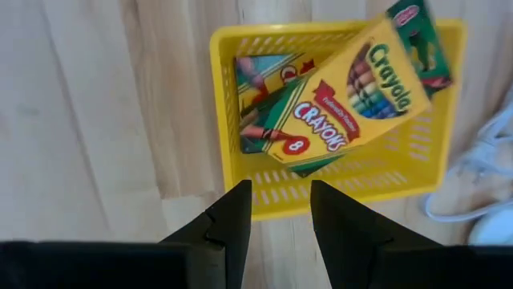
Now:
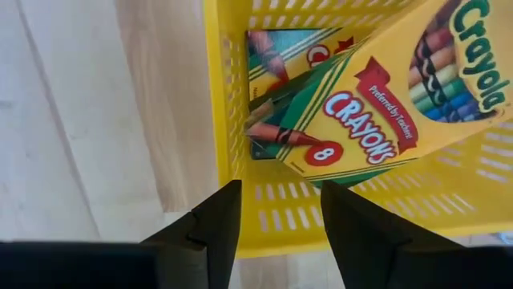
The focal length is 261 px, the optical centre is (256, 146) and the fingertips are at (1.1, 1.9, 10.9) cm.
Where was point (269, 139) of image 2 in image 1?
[257, 137]
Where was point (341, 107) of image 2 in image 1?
[305, 112]
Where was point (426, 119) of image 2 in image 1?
[362, 117]
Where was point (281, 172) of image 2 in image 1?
[266, 162]
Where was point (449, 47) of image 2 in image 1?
[369, 72]
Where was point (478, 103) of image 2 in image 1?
[394, 105]
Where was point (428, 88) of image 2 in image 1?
[360, 97]
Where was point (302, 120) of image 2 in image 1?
[279, 121]
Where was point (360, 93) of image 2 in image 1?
[317, 102]
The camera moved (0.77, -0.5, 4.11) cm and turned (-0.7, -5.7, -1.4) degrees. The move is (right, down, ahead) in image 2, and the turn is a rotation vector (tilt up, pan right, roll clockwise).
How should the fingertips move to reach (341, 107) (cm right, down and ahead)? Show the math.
In image 1: (305, 112)
Lens distortion: small, but the shift is too small to rely on once the turn is undone
Depth: about 10.4 cm
Right of the camera = (x - centre x) * depth / focal length = (341 - 256) * 10.4 / 261 = 3.4 cm
Down from the camera = (y - centre y) * depth / focal length = (107 - 146) * 10.4 / 261 = -1.6 cm
From the fingertips = (right, down, depth) - fingertips = (3.4, -1.6, 10.4) - (1.1, 1.9, 10.9) = (2.3, -3.5, -0.5) cm
Would closing now pinch that exact spot? no
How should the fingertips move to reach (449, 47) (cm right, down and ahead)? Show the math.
In image 1: (369, 72)
Lens distortion: small
Corrected for the turn = (369, 72) rotated by (0.7, 5.7, 1.4) degrees = (404, 68)
Shift in x = 404 - 449 = -45 px
Pixels from centre = 404 - 256 = 148 px
Depth = (focal length * move right - pixels from centre * move ahead) / shift = (261 * 0.77 - 148 * 4.11) / (-45) = (200.97 - 608.28) / (-45) = -407.31 / (-45) = 9.1 cm
Right of the camera = (x - centre x) * depth / focal length = (449 - 256) * 9.1 / 261 = 6.7 cm
Down from the camera = (y - centre y) * depth / focal length = (47 - 146) * 9.1 / 261 = -3.5 cm
From the fingertips = (right, down, depth) - fingertips = (6.7, -3.5, 9.1) - (1.1, 1.9, 10.9) = (5.6, -5.4, -1.8) cm
Would closing now pinch that exact spot? no
